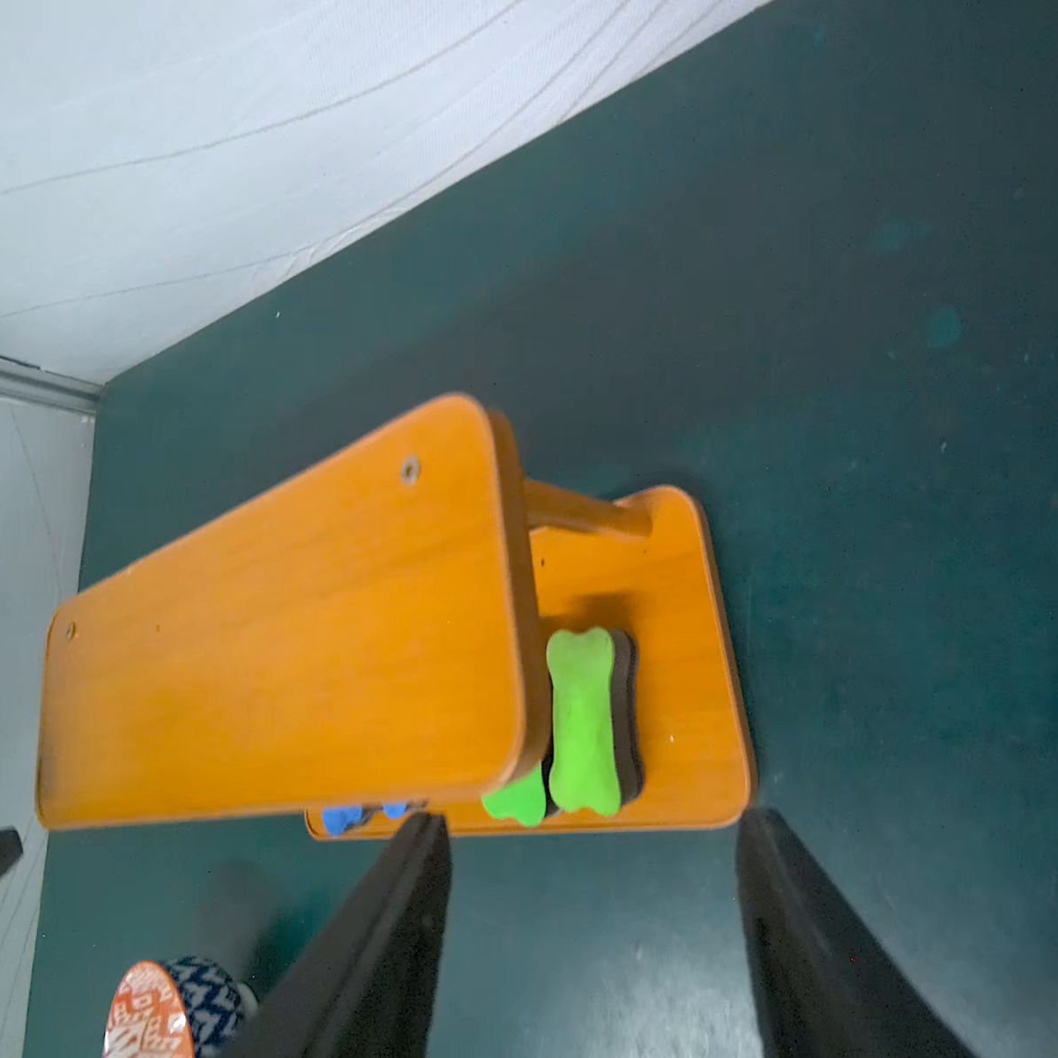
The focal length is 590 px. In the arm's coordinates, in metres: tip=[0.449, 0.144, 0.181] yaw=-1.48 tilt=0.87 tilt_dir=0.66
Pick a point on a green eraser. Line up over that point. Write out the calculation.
Green eraser: at (591, 663)
Spot straight below the gripper: (818, 753)
Error right in the picture ≈ -0.083 m
Error up in the picture ≈ 0.032 m
Picture right, in the arm's axes = (cos(yaw), sin(yaw)) = (cos(-1.48), sin(-1.48)) = (0.091, -0.996)
Picture up, in the arm's axes = (-sin(yaw), cos(yaw)) = (0.996, 0.091)
Move = error right × picture right + error up × picture up = -0.083 × (0.091, -0.996) + 0.032 × (0.996, 0.091) = (0.024, 0.086) m
Target = tip + move = (0.449, 0.144) + (0.024, 0.086) = (0.473, 0.230) m
Length of the move = √(0.024² + 0.086²) = 0.089 m
Lined up before moving (within 0.02 m)? 0.089 ≥ 0.02, so no
